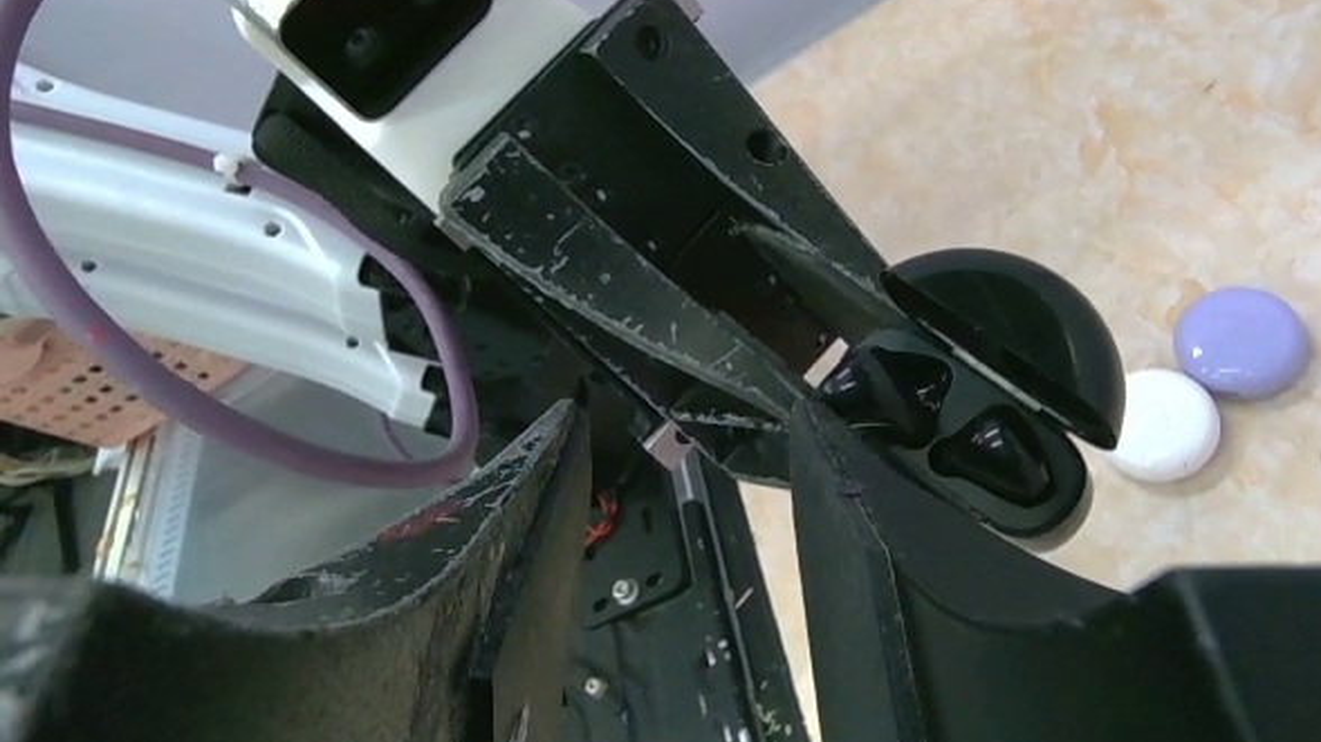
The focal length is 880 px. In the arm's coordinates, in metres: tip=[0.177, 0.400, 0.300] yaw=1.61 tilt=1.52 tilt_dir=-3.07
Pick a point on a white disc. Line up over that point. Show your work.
White disc: pixel (1174, 420)
Spot straight below the gripper: (1040, 721)
Offset right in the picture ≈ 0.082 m
Offset up in the picture ≈ 0.104 m
Picture right, in the arm's axes = (cos(yaw), sin(yaw)) = (cos(1.61), sin(1.61)) = (-0.039, 0.999)
Picture up, in the arm's axes = (-sin(yaw), cos(yaw)) = (-0.999, -0.039)
Move = offset right · picture right + offset up · picture up = 0.082 · (-0.039, 0.999) + 0.104 · (-0.999, -0.039) = (-0.107, 0.078) m
New position = tip + move = (0.177, 0.400) + (-0.107, 0.078) = (0.070, 0.478) m
Length of the move = √((-0.107)² + 0.078²) = 0.132 m
Lined up before the move (within 0.02 m)? 0.132 ≥ 0.02, so no
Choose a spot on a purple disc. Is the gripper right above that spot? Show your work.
Purple disc: pixel (1243, 341)
Spot straight below the gripper: (1040, 721)
Offset right in the picture ≈ 0.117 m
Offset up in the picture ≈ 0.131 m
Picture right, in the arm's axes = (cos(yaw), sin(yaw)) = (cos(1.61), sin(1.61)) = (-0.039, 0.999)
Picture up, in the arm's axes = (-sin(yaw), cos(yaw)) = (-0.999, -0.039)
Move = offset right · picture right + offset up · picture up = 0.117 · (-0.039, 0.999) + 0.131 · (-0.999, -0.039) = (-0.135, 0.112) m
New position = tip + move = (0.177, 0.400) + (-0.135, 0.112) = (0.042, 0.512) m
Length of the move = √((-0.135)² + 0.112²) = 0.175 m
Lined up (within 0.02 m)? 0.175 ≥ 0.02, so no
